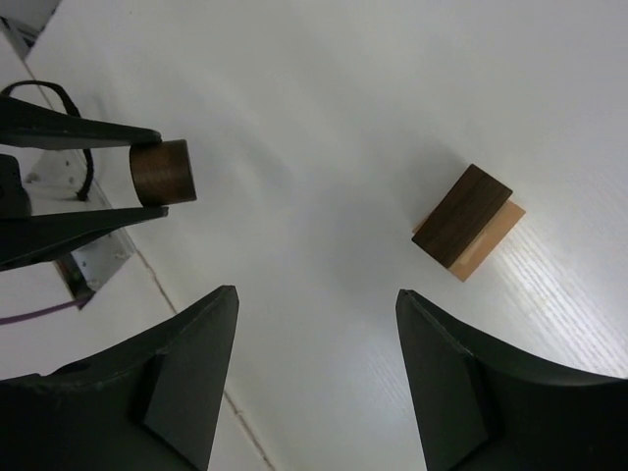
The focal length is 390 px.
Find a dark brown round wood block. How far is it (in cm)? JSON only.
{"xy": [160, 166], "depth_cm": 20.3}
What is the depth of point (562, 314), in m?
0.303
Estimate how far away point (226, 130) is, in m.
0.416
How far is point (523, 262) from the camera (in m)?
0.312
